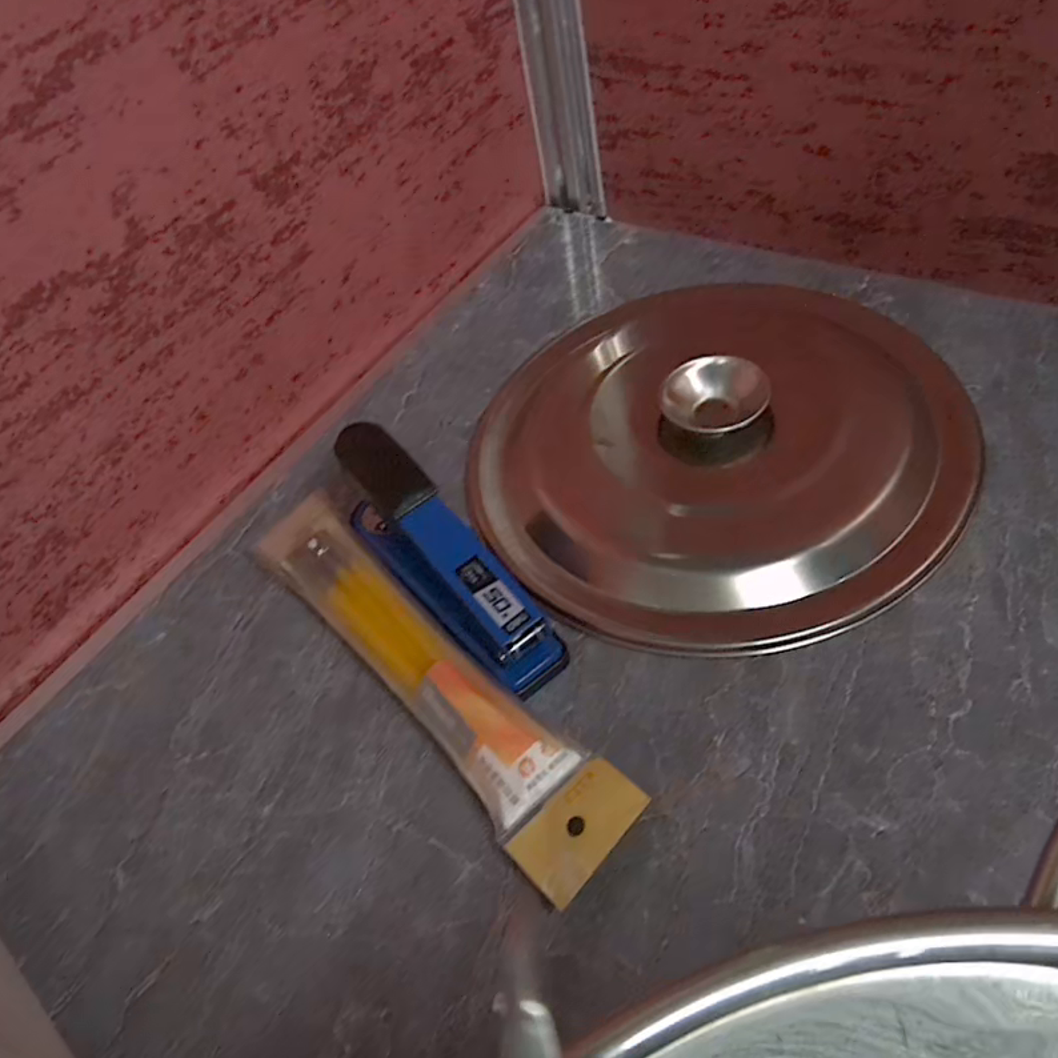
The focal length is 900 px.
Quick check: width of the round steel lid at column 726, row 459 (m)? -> about 0.259 metres
